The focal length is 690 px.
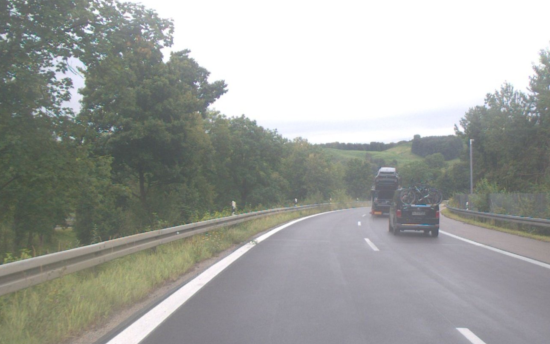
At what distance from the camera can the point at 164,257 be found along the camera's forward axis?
14.2 metres

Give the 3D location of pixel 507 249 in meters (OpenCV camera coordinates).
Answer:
(7.57, 2.42, 21.96)

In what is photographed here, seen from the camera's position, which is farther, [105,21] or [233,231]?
[233,231]

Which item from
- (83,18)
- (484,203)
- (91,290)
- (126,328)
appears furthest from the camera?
(484,203)

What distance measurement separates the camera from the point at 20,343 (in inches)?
257

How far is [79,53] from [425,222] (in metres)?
14.7

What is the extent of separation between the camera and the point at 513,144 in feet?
185

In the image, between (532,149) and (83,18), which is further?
(532,149)

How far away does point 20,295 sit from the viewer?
763 cm

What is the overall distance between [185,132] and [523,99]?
112 ft

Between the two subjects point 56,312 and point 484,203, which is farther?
point 484,203

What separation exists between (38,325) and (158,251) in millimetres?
7601

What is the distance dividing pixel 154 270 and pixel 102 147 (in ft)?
58.7

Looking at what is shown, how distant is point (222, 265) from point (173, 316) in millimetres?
6360

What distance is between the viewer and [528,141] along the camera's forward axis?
5289 cm

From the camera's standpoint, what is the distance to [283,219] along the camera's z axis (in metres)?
39.7

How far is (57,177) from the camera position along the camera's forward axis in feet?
55.5

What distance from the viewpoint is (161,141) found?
93.4 ft

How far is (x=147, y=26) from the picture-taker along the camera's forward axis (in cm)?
1702

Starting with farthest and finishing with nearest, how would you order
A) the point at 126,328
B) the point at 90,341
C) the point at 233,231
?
the point at 233,231 > the point at 126,328 > the point at 90,341

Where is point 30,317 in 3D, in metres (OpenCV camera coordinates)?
(-2.40, 1.37, 6.92)

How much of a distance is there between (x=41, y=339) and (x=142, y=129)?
73.1ft

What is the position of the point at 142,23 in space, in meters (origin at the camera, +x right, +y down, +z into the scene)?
(-3.18, -3.39, 16.94)
